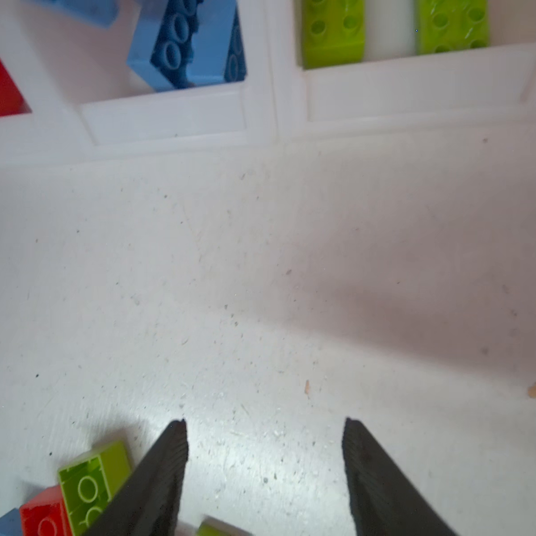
Q1. To get the lime green brick at x=451, y=21 out of the picture by the shortest sideways route, do I slide it right or left?
A1. Right

Q2. Which half of the picture would contain the lime green brick at x=451, y=21, left or right, after a flip that keeps the left and right edges where they are?
A2. Right

